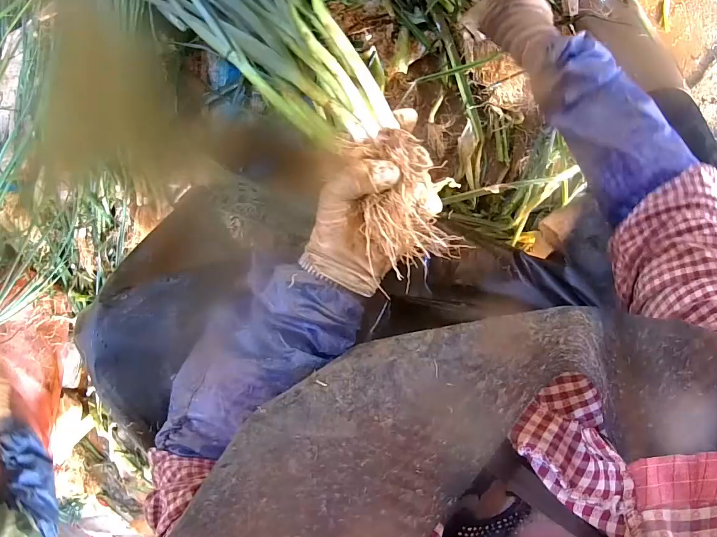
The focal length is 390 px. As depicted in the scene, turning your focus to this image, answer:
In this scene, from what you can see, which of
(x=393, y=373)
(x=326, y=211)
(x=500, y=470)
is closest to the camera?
(x=500, y=470)

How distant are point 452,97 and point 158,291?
1.680 feet

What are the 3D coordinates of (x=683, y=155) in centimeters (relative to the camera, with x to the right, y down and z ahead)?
(27.4, -9.9, 23.3)

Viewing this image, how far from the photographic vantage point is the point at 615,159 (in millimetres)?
271

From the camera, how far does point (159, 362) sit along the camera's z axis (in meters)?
0.319

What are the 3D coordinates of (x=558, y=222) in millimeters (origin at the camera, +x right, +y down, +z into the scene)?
(248, -58, 435)

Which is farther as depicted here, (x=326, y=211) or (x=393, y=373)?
(x=326, y=211)

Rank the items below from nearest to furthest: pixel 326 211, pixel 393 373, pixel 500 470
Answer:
pixel 500 470 < pixel 393 373 < pixel 326 211

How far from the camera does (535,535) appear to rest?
0.134 meters

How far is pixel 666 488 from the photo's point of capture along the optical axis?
9.3cm

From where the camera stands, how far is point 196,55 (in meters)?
0.556

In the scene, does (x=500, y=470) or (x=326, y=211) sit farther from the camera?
(x=326, y=211)

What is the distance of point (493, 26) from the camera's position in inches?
18.49

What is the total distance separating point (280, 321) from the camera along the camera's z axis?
29.5 centimetres

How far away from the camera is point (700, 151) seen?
0.938ft

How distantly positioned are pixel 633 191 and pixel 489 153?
35.1 cm

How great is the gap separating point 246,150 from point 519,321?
533 mm

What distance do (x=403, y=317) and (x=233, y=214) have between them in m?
0.408

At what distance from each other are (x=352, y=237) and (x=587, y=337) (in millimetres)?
189

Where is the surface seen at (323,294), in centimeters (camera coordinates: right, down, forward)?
(-2.7, 2.1, 30.5)

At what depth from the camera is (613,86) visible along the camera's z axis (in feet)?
0.892

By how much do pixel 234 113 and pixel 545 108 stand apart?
1.606 feet
